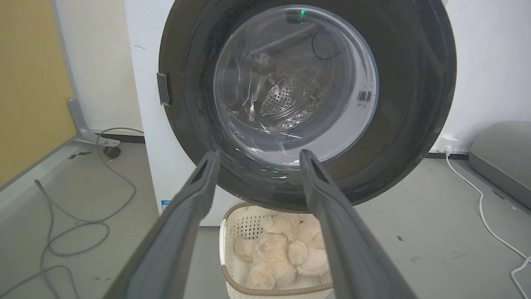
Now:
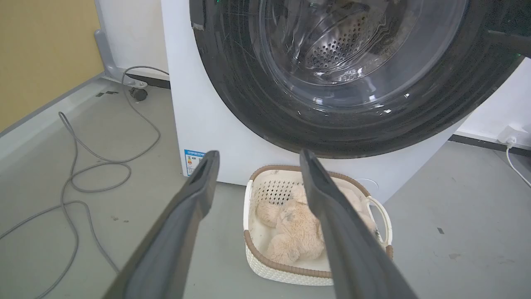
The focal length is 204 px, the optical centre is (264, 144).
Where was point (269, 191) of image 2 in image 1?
[244, 227]
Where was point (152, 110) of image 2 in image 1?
[126, 166]
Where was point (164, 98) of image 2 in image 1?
[138, 152]
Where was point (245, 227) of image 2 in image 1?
[222, 263]
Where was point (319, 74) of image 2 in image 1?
[268, 125]
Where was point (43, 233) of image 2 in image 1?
out of view
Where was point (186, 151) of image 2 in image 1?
[162, 201]
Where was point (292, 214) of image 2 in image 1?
[264, 245]
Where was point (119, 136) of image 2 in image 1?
[94, 196]
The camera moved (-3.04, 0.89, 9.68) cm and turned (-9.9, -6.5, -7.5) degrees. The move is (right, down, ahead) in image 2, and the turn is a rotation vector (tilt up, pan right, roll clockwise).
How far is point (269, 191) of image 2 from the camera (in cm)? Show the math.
Match in image 1: (244, 227)
Lens distortion: small
Without the rotation = (244, 227) rotated by (9.9, 6.5, 7.5) degrees = (260, 186)
Parallax in x = 260 - 269 = -9 px, too small to triangulate
Depth by eye ≈ 56.0 cm
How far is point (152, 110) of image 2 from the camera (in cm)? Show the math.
Match in image 1: (126, 166)
Lens distortion: small
Without the rotation = (126, 166) rotated by (9.9, 6.5, 7.5) degrees = (158, 115)
Parallax in x = 158 - 152 = 6 px, too small to triangulate
Depth by eye ≈ 87.8 cm
